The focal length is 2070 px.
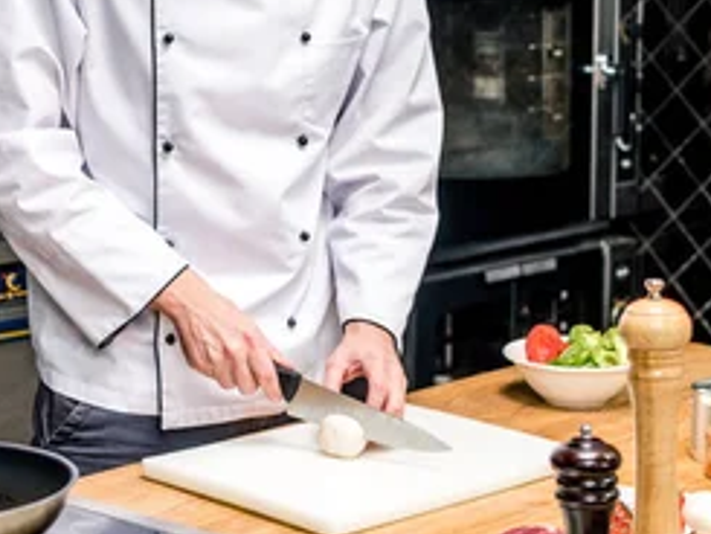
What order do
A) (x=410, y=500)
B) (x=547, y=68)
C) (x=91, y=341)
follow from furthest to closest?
(x=547, y=68) > (x=91, y=341) > (x=410, y=500)

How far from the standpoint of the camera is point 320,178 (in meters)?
2.76

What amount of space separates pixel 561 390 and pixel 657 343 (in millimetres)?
925

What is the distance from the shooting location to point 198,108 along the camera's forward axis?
2.63m

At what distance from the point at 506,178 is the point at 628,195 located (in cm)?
45

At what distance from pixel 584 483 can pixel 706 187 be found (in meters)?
3.49

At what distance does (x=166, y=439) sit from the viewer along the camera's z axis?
2.66 meters

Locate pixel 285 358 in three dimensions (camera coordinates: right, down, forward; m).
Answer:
(-0.09, 0.12, 2.68)

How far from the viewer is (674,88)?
509 cm

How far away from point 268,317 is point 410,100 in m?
0.36

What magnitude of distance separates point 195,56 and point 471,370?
218 centimetres

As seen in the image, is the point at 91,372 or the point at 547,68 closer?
the point at 91,372

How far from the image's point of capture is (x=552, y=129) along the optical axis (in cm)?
481

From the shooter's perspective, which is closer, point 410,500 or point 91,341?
point 410,500

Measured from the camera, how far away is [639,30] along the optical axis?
198 inches

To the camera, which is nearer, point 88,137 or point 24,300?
point 88,137

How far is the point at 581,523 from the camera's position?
1.67 m

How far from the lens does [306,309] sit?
275 centimetres

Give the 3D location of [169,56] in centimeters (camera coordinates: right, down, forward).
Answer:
(-24, -27, 262)

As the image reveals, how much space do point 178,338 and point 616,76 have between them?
8.55 ft

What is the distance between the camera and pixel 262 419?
2708 mm

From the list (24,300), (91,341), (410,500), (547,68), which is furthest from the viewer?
(547,68)

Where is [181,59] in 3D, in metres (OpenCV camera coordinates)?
(-0.22, -0.26, 2.62)
